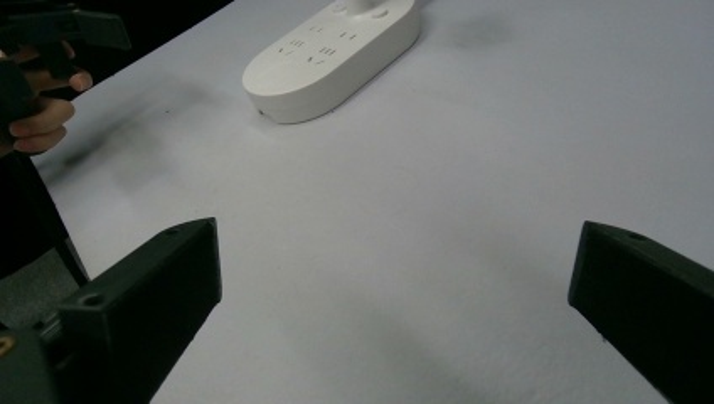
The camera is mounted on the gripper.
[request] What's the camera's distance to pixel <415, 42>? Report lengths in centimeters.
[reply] That's 33.0 cm.
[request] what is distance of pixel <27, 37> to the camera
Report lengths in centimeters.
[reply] 28.2 cm.
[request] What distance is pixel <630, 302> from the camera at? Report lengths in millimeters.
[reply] About 74 mm from the camera.
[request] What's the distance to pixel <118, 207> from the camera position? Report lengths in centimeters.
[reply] It's 30.0 cm away.
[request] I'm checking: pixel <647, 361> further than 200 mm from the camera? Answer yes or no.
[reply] no
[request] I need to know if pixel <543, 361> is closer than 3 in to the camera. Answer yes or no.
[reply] no
